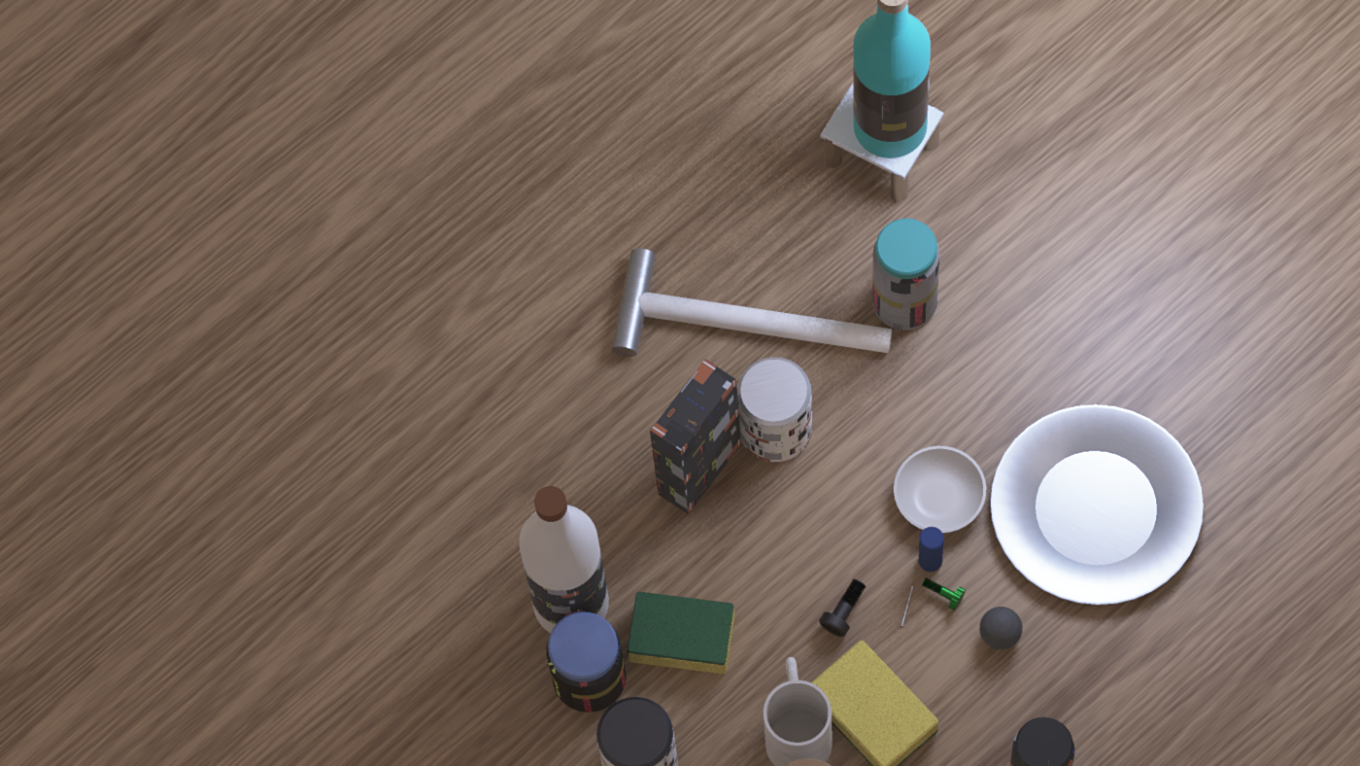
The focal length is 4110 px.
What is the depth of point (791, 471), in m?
4.169
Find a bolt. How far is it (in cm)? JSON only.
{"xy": [945, 592], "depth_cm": 409.8}
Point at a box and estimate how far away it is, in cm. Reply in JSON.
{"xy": [696, 436], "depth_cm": 400.4}
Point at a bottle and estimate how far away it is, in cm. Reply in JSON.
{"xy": [561, 560], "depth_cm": 392.2}
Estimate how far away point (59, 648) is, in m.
4.131
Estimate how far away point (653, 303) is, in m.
4.215
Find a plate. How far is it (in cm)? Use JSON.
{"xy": [1097, 504], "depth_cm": 413.8}
